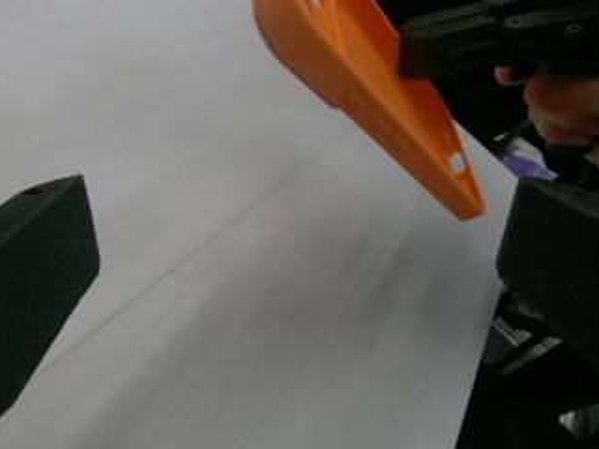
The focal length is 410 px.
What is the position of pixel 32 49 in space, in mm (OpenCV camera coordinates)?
(-176, -116, 255)

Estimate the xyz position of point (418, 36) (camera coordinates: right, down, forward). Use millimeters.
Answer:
(53, -85, 187)

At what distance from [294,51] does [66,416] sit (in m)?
0.173

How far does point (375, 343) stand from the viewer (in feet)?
0.903

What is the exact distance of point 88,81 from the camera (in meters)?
0.265

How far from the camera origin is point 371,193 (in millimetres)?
358

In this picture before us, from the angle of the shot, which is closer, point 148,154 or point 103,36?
point 148,154

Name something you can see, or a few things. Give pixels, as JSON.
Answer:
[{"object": "case", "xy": [380, 103]}]

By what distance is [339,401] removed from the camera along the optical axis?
23.9 cm

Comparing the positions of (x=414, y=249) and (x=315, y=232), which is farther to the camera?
(x=414, y=249)

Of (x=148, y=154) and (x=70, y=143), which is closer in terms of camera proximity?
(x=70, y=143)

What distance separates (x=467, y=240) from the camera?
396mm

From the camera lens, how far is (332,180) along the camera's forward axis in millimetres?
341

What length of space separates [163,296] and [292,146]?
0.566 feet

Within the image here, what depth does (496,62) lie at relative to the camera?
0.196m

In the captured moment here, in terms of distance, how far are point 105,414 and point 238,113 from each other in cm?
23.3

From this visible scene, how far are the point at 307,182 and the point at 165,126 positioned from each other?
0.379 ft

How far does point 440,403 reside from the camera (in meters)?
0.278
